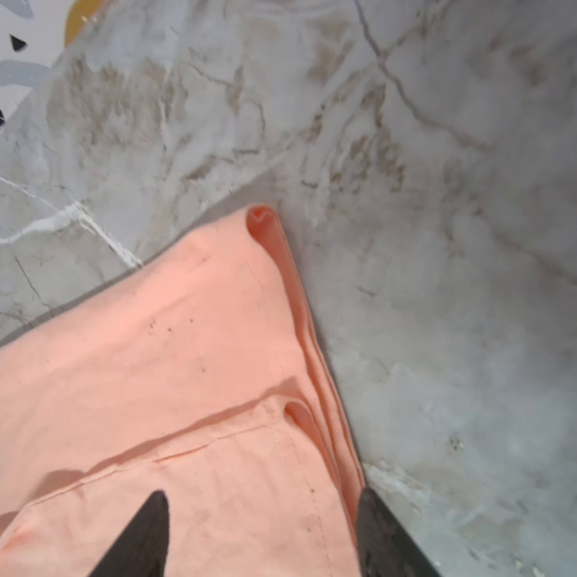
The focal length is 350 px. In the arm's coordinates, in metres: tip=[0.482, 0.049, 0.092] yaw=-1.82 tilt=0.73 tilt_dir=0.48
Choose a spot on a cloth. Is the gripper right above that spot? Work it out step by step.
Cloth: pixel (171, 388)
Going straight down, the gripper lands at: (339, 438)
Gap right in the picture ≈ -0.100 m
Gap up in the picture ≈ 0.013 m
Picture right, in the arm's axes = (cos(yaw), sin(yaw)) = (cos(-1.82), sin(-1.82)) = (-0.247, -0.969)
Picture up, in the arm's axes = (-sin(yaw), cos(yaw)) = (0.969, -0.247)
Move = gap right * picture right + gap up * picture up = -0.100 * (-0.247, -0.969) + 0.013 * (0.969, -0.247) = (0.037, 0.094) m
New position = tip + move = (0.482, 0.049) + (0.037, 0.094) = (0.519, 0.143) m
Distance to move = sqrt(0.037^2 + 0.094^2) = 0.101 m
Lined up (within 0.02 m)? 0.101 >= 0.02, so no
